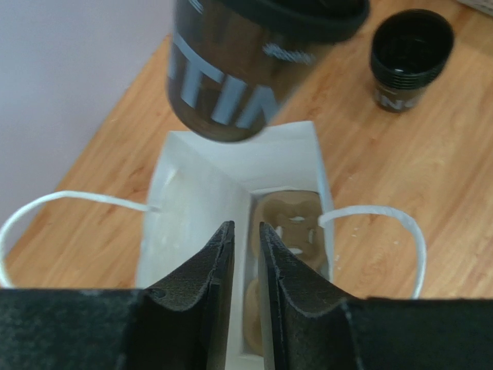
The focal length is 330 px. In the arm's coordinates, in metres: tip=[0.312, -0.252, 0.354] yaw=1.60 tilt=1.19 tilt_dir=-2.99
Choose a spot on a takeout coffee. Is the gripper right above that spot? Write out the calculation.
Takeout coffee: pixel (238, 69)
Where the gripper would land: (320, 272)
Offset right in the picture ≈ 0.007 m (as if seen from straight overhead; perspective puts the point's pixel left of the landing spot)
Offset up in the picture ≈ 0.060 m
Picture right, in the arm's axes = (cos(yaw), sin(yaw)) = (cos(1.60), sin(1.60)) = (-0.029, 1.000)
Picture up, in the arm's axes = (-sin(yaw), cos(yaw)) = (-1.000, -0.029)
Move = offset right · picture right + offset up · picture up = 0.007 · (-0.029, 1.000) + 0.060 · (-1.000, -0.029) = (-0.060, 0.005) m
Goal = tip + move = (0.312, -0.252) + (-0.060, 0.005) = (0.252, -0.247) m
Distance to move = √((-0.060)² + 0.005²) = 0.060 m
Lined up (within 0.02 m)? 0.060 ≥ 0.02, so no
